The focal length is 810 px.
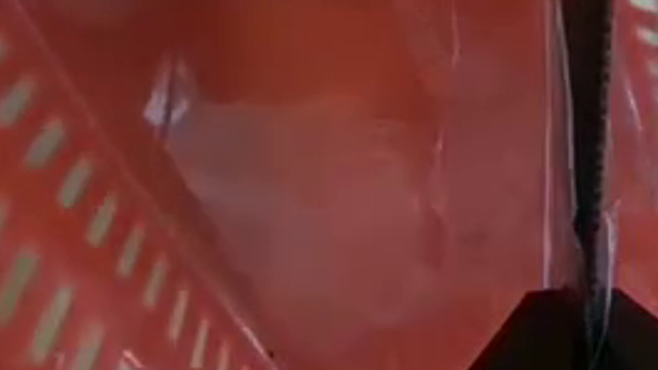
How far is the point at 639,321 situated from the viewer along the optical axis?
0.086 m

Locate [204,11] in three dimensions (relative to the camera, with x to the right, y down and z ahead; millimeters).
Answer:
(-20, -29, 140)

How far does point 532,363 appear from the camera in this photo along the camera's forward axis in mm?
77

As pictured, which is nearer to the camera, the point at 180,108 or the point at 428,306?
the point at 180,108

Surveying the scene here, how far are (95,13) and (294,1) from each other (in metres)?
0.031

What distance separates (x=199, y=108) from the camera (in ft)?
0.484

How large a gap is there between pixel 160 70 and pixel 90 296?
1.65 inches

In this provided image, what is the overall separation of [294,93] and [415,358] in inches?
2.57

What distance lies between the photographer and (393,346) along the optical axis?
0.568ft

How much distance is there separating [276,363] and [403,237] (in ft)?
0.124

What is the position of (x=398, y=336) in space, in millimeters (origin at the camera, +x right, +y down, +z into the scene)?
(15, 32, 172)

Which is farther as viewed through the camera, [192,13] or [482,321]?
[482,321]

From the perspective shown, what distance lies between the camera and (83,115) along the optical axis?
0.483 feet

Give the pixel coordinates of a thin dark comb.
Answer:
(592, 8)

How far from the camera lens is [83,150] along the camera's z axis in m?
0.149

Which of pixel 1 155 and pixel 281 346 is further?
pixel 281 346

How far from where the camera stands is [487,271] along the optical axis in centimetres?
16.8

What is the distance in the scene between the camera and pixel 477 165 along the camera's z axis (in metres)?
0.158
